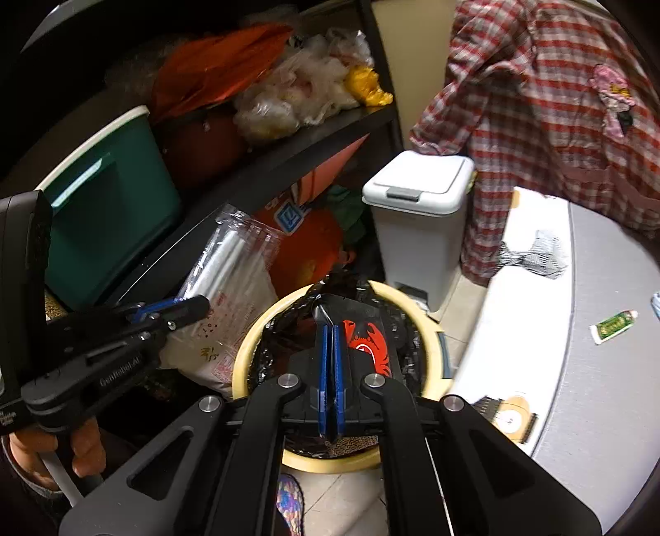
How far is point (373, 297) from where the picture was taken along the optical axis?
309 mm

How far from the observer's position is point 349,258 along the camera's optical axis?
2.196ft

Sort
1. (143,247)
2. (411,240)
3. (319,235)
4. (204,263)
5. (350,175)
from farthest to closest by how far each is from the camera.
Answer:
(350,175), (319,235), (411,240), (143,247), (204,263)

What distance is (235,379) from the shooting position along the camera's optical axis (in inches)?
12.27

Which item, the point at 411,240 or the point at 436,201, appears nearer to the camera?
the point at 436,201

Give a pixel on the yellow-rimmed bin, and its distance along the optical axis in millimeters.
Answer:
(248, 351), 348 millimeters

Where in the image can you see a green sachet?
(613,326)

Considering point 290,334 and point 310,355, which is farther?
point 290,334

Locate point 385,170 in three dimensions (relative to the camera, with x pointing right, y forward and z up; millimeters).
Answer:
(119, 504, 213)

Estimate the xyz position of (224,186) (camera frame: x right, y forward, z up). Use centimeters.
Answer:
(-15.4, 33.3, 12.2)

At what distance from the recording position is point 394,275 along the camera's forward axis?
2.051 feet

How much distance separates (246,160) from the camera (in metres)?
0.404

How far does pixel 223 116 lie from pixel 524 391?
22.57 inches

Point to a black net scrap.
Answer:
(536, 256)

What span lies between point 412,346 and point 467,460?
0.267 meters

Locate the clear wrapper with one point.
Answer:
(231, 256)

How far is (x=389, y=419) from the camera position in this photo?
6.1cm

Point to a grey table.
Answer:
(611,392)

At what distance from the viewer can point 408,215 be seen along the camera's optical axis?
0.454 meters

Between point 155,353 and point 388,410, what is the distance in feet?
0.379

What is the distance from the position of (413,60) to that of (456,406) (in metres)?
0.643

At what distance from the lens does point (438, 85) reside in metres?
0.420
